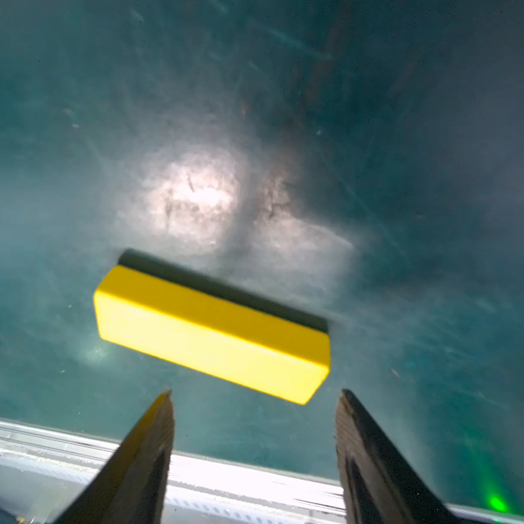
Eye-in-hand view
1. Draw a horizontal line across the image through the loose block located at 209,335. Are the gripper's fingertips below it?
yes
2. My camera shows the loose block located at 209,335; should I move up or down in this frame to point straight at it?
up
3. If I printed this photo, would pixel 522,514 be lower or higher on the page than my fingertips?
lower
